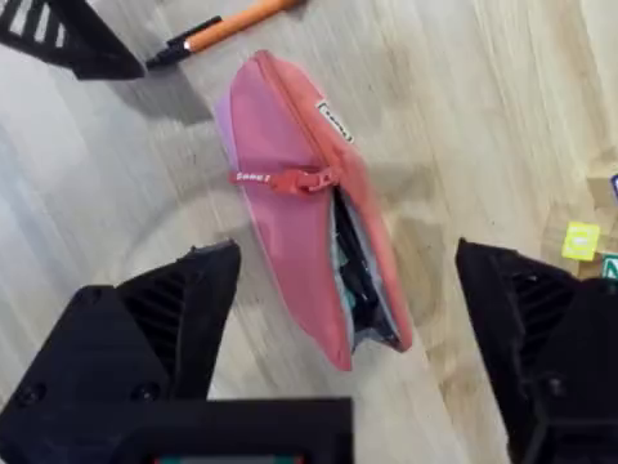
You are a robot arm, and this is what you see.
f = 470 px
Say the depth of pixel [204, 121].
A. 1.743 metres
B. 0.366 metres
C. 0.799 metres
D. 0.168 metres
B
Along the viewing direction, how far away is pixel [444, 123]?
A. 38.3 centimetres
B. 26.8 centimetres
A
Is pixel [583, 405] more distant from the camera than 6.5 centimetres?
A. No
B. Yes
B
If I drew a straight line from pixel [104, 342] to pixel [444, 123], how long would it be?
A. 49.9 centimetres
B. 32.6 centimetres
B
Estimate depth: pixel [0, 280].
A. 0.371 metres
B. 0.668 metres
A
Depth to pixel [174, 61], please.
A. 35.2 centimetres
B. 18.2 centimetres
A
